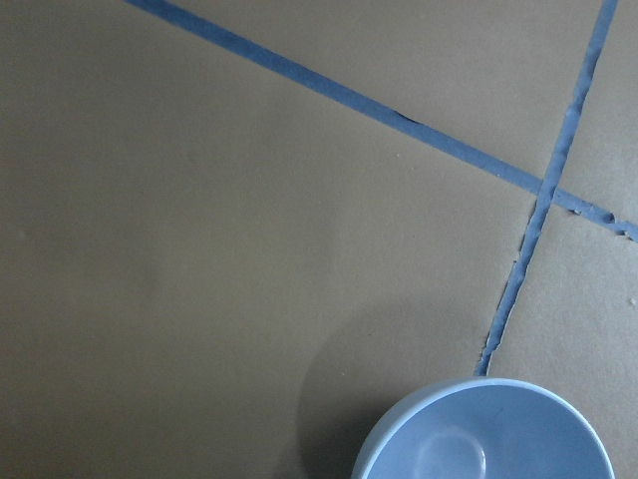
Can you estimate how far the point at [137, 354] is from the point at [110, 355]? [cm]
1.3 cm
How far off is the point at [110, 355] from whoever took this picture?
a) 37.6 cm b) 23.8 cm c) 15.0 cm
b
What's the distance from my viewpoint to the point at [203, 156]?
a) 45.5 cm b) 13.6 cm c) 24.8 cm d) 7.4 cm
c
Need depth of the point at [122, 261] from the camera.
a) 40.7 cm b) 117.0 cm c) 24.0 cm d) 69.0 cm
c
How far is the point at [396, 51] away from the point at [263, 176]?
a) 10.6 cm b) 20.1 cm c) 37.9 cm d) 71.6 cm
a
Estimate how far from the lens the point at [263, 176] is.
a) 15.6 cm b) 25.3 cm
b
